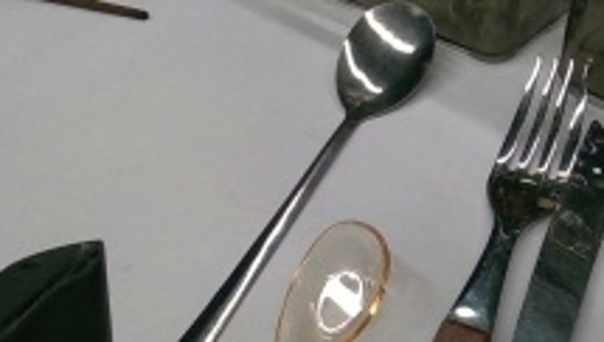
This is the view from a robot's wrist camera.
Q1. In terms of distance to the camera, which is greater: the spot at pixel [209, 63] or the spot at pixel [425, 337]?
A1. spot at pixel [209, 63]

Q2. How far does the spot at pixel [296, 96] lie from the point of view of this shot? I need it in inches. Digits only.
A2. 9.6

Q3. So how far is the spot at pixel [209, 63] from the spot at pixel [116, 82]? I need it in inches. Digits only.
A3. 1.6

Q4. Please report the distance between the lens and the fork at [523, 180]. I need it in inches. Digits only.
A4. 7.3

